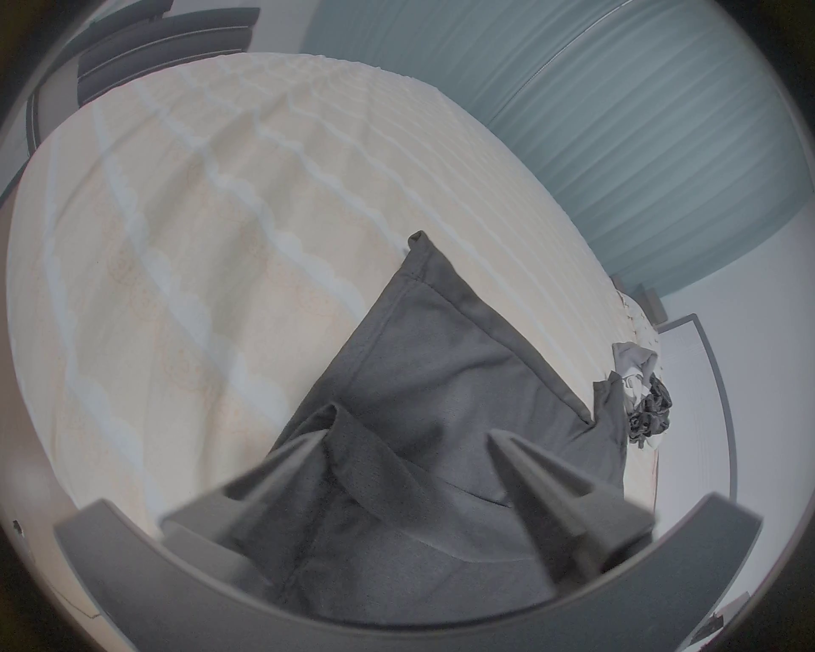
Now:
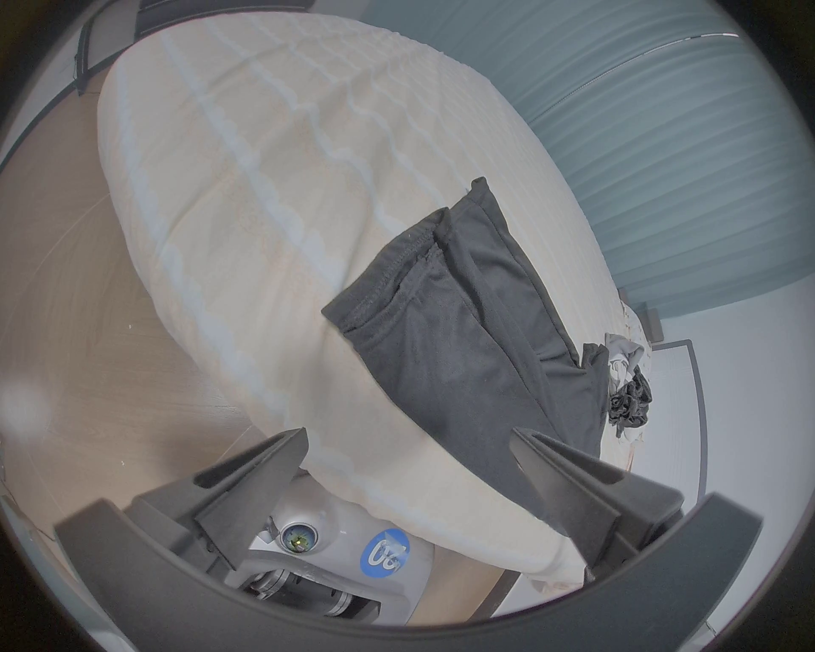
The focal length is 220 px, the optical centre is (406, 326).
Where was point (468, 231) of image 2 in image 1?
[410, 331]
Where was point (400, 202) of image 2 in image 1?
[275, 340]
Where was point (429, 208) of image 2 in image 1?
[331, 326]
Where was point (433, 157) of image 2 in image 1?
[343, 217]
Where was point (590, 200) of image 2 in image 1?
[565, 191]
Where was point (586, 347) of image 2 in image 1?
[596, 387]
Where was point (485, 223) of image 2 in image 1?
[437, 306]
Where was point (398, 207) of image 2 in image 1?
[273, 352]
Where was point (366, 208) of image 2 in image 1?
[213, 389]
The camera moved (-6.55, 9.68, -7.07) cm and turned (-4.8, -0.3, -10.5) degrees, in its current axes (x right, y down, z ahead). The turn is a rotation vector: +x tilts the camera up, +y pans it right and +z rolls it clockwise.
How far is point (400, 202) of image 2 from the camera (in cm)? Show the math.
In image 1: (275, 340)
Lens distortion: too large to triangulate
Depth by eye ≈ 18.2 cm
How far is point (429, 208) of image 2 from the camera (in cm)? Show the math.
In image 1: (331, 326)
Lens distortion: too large to triangulate
Depth by eye ≈ 20.1 cm
